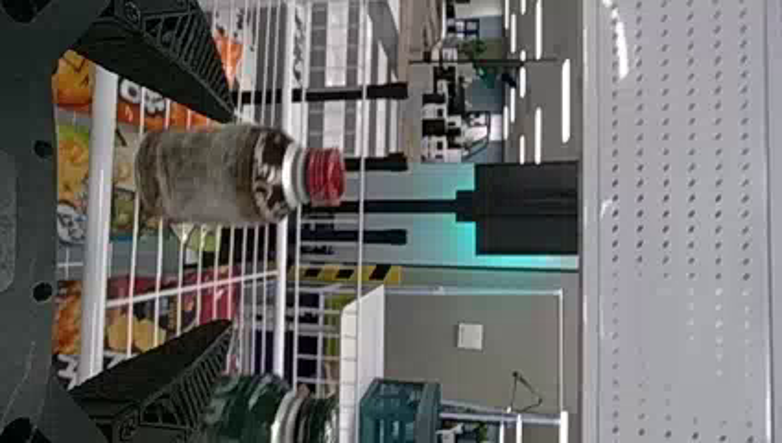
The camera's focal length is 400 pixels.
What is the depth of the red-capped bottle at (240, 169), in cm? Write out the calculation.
True size ~ 6.6 cm
Edges: (240, 124), (240, 224)
Size in the image = 224 - 124 = 100 px
Depth = focal length * true size / size in the image = 400 * 6.6 / 100 = 26.4 cm
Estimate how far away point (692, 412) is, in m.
0.398
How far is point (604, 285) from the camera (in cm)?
41.6
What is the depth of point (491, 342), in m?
2.021
